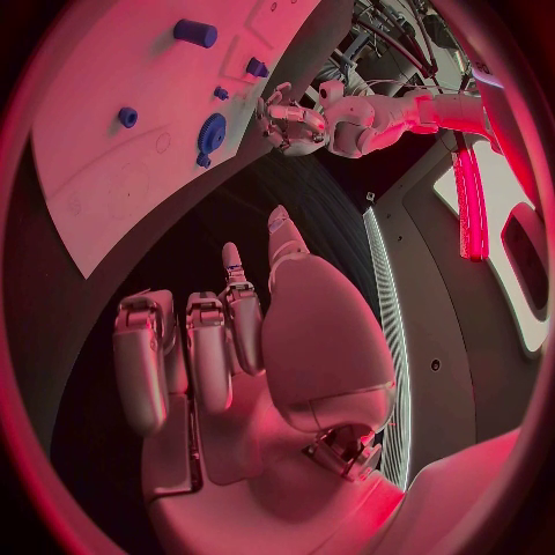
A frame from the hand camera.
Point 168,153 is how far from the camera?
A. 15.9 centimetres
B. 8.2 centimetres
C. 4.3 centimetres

A

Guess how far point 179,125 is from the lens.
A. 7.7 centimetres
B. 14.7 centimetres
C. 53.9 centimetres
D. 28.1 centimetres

B

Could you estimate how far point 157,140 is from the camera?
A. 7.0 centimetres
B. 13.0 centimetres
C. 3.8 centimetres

B

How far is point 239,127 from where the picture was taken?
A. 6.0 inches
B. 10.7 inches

B

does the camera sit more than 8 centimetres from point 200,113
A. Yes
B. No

A

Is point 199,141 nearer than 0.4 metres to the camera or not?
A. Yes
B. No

A

